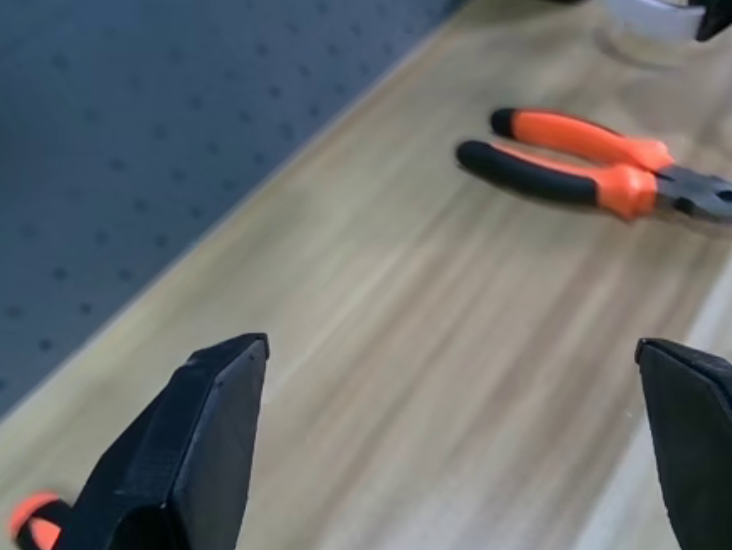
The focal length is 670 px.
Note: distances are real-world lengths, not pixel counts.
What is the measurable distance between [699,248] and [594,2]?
233mm

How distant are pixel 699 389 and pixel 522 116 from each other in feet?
0.936

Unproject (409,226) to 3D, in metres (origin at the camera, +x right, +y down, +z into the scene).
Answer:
(0.022, -0.024, 0.338)

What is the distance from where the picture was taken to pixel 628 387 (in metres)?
0.254

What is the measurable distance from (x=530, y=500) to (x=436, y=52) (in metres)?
0.306

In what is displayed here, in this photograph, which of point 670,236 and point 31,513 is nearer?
point 31,513

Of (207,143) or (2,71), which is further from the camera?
(207,143)

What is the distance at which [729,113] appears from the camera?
35.8 centimetres

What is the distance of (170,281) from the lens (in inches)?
13.49

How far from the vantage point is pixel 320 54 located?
379mm

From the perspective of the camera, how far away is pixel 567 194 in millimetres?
321

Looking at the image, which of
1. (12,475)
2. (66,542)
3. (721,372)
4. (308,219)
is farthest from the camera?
(308,219)

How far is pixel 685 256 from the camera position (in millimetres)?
295

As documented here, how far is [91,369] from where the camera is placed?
0.314m

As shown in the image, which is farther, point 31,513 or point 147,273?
point 147,273

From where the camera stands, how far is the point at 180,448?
8.8 centimetres

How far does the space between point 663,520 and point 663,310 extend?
0.095 metres

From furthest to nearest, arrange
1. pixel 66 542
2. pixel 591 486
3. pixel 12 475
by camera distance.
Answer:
pixel 12 475 → pixel 591 486 → pixel 66 542

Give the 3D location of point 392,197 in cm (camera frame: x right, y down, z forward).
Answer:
(1.4, -4.0, 35.4)

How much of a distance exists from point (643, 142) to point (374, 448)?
19.9cm

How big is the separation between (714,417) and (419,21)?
0.394m

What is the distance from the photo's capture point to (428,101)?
40.6 centimetres

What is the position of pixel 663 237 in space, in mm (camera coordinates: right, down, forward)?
(139, -17, 305)
